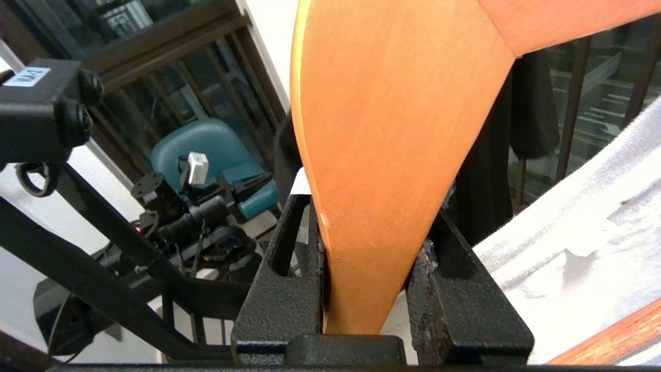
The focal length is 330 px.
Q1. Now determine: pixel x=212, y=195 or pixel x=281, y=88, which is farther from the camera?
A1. pixel x=281, y=88

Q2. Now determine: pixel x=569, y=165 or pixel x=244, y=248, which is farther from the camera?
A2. pixel x=569, y=165

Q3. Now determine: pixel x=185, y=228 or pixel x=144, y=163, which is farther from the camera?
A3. pixel x=144, y=163

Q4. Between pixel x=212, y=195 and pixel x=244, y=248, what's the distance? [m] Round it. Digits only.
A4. 0.12

